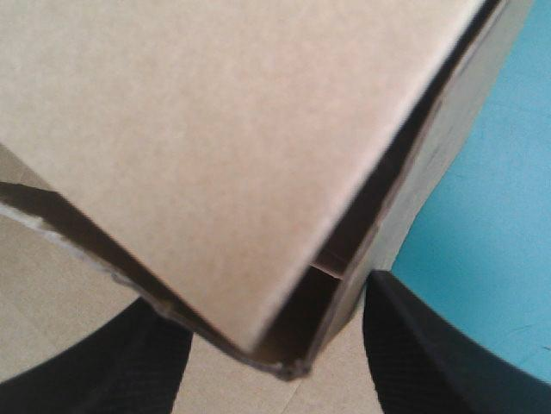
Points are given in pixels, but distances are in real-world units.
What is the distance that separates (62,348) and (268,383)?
16.2 cm

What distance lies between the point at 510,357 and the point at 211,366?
17.6 cm

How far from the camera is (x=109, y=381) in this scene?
6.7 centimetres

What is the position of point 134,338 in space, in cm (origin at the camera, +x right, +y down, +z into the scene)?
(-2.7, 2.9, 8.1)

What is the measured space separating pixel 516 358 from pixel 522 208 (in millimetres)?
78

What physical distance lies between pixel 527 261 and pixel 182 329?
19.4 cm

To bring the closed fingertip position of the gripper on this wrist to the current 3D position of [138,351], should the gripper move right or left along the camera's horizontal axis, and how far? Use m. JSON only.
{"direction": "left", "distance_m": 0.026}

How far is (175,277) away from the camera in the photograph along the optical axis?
0.302 ft

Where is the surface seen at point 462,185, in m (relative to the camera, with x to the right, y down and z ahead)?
(0.104, -0.001, 0.236)

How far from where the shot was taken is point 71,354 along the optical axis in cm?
7.6

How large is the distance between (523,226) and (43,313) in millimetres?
332

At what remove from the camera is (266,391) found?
26.7 cm

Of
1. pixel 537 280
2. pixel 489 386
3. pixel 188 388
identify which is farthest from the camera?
pixel 188 388

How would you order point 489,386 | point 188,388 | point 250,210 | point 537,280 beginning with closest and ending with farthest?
point 489,386
point 250,210
point 537,280
point 188,388

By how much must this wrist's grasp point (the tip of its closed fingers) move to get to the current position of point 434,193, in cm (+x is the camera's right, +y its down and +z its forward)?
(8.8, -2.8, 11.8)

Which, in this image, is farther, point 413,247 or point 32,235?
point 32,235

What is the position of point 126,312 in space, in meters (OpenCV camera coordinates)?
(-0.032, 0.027, 0.092)

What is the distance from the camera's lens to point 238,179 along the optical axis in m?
0.090

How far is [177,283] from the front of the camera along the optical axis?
0.092m

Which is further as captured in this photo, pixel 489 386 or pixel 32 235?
pixel 32 235

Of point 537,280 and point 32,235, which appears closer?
point 537,280

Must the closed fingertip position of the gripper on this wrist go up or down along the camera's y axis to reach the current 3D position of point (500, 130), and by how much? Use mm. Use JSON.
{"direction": "up", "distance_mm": 62}

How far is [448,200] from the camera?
0.238 metres

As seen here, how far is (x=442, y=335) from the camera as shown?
0.280 feet

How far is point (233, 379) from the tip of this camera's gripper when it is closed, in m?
0.179

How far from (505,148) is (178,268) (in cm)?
20.3

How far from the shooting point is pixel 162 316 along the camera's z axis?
9.3 centimetres
